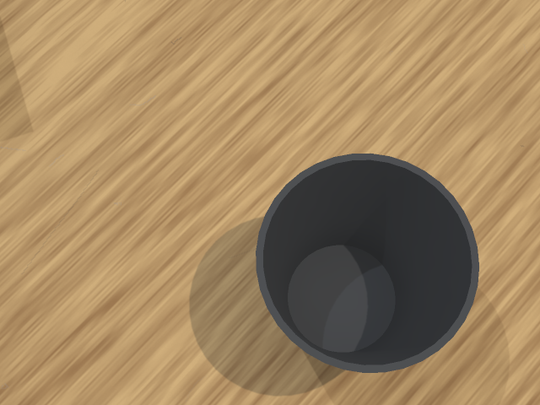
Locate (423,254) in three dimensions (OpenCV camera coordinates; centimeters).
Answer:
(7.3, 2.4, 35.8)

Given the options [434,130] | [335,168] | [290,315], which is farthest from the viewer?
[434,130]

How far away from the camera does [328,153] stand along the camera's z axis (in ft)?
1.417

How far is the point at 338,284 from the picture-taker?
407 millimetres

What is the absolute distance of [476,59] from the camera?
450mm

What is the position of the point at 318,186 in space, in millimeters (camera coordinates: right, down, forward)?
(21, -7, 334)

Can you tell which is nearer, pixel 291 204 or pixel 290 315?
pixel 291 204

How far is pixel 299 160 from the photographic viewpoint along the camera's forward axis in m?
0.430

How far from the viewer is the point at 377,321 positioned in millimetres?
402

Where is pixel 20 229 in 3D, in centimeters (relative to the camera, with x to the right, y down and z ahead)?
(-13.7, 1.5, 41.7)

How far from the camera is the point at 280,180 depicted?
0.427m

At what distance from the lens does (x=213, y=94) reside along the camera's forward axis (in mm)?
441

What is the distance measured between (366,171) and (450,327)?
2.97 inches

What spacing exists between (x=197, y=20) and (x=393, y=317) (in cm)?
20.8

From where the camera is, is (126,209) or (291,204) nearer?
(291,204)

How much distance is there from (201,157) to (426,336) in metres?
0.173

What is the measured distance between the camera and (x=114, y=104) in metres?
0.438

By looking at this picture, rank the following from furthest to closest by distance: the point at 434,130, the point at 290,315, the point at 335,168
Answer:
the point at 434,130
the point at 290,315
the point at 335,168

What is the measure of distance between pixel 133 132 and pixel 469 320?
0.214 meters

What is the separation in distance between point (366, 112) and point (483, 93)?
70 millimetres

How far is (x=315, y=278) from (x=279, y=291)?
4.7 centimetres

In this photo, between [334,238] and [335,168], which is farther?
[334,238]

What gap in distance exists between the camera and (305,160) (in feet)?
1.412
